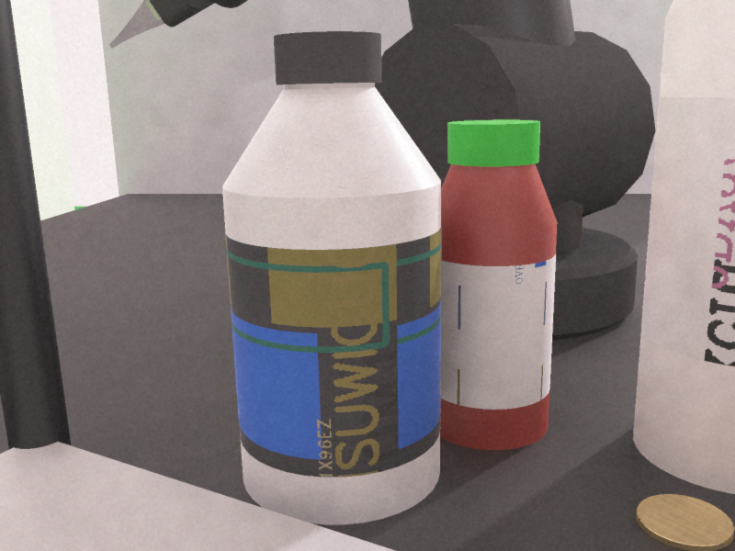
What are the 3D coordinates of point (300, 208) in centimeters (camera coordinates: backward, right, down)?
(-18.3, -1.7, -1.7)

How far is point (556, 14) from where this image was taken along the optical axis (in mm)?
353

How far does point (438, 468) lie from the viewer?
0.227 metres

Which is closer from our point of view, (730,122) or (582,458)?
(730,122)

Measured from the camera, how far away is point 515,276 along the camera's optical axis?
0.230 meters

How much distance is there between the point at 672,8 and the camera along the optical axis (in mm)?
211

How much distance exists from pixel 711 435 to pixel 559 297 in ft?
0.427

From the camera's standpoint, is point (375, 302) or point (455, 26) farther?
point (455, 26)

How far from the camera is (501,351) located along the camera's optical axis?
23.6 centimetres

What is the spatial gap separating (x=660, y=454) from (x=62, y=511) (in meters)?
0.178

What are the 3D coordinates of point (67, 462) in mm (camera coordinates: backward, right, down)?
(-220, -91, 57)

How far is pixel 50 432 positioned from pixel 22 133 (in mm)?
93

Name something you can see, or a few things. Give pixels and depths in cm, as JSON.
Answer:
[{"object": "coin", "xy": [684, 522], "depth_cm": 19.9}]

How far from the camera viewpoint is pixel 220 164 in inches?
34.05

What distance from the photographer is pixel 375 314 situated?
19.1 cm

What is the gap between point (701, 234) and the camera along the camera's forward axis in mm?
206

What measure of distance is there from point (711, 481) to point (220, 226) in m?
0.515

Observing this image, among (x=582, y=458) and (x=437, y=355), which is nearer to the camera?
(x=437, y=355)
